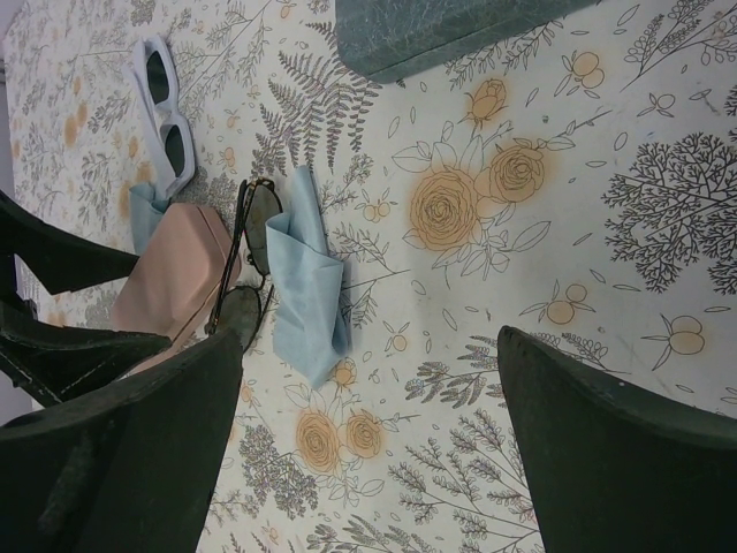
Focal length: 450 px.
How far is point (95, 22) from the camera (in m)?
0.50
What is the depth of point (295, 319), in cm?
30.3
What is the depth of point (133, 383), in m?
0.10
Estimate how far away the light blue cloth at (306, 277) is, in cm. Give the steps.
Real span ≈ 13.8 cm
Edge pixels: (299, 167), (313, 386)
Span in pixels = √((313 - 299)² + (386 - 167)²) = 219 px
Distance = focal length × real span / span in pixels = 450 × 13.8 / 219 = 28.4 cm
